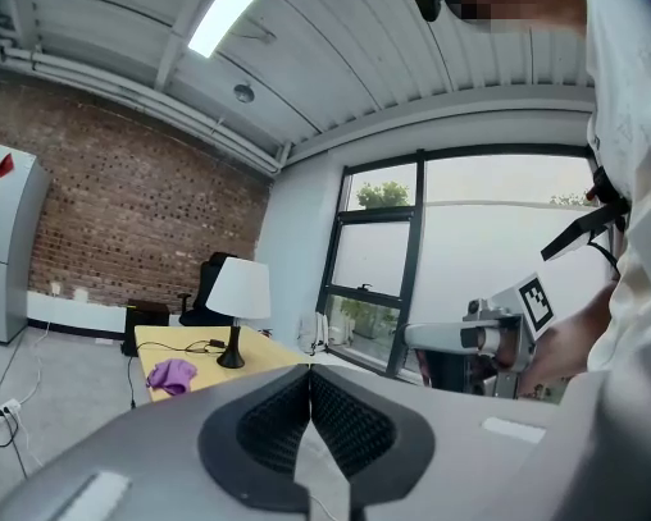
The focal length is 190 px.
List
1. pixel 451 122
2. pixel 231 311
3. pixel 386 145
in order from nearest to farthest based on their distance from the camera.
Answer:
pixel 231 311 → pixel 451 122 → pixel 386 145

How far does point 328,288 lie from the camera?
2.10 metres

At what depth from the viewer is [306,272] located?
6.532 ft

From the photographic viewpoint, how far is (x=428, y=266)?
1560 millimetres

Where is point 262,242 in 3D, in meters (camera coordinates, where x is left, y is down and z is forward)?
(0.902, -0.262, 2.662)

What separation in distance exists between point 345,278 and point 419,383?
1.22 m

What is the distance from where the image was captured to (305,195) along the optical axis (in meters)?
2.31

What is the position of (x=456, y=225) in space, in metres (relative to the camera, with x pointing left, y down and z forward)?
(-1.112, -0.298, 1.484)

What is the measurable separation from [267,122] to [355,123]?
1.09 metres

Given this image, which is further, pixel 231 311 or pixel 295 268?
pixel 295 268

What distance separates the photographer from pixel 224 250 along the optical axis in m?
2.33

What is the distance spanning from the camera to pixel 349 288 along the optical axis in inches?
77.71

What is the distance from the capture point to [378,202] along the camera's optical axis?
2026 millimetres

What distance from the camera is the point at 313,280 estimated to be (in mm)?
2048

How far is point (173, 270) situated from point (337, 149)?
2400mm

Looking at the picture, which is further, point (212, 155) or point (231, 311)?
point (212, 155)

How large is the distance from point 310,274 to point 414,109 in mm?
1907

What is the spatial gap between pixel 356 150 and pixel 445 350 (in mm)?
2299

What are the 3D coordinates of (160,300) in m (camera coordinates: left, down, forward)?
(1.856, 0.440, 1.722)

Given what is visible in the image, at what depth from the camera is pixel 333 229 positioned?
222.3 cm

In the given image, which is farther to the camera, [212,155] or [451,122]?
[212,155]

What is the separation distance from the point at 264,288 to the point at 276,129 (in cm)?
246.0

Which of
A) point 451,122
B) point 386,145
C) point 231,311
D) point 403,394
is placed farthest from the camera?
point 386,145
